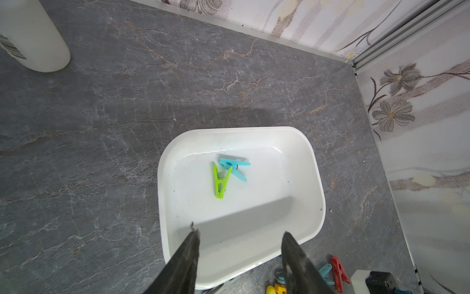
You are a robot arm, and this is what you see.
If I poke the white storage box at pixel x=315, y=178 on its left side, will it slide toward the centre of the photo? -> No
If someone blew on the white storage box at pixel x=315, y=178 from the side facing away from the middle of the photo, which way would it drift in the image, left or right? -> Left
